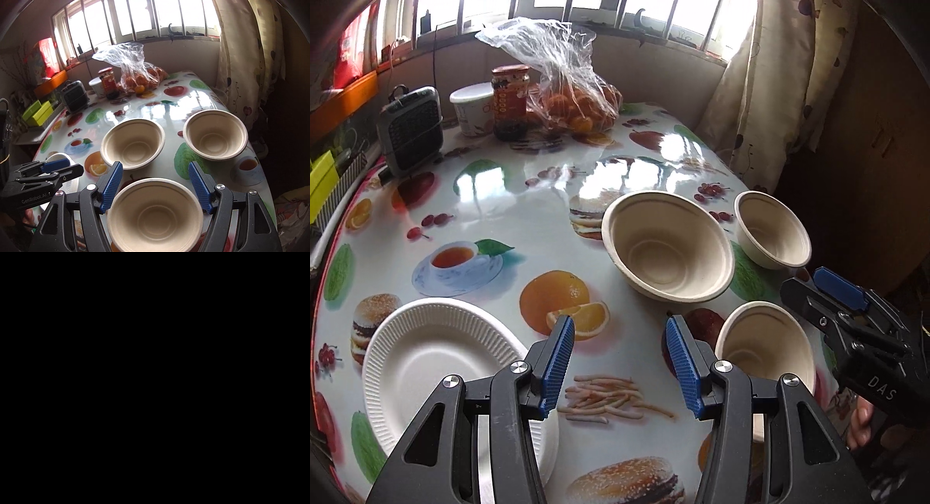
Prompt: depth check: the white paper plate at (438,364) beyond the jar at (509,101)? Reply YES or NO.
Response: NO

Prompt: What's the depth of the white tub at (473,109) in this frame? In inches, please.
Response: Looks like 12 inches.

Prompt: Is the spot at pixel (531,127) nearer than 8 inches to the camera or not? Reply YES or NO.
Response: NO

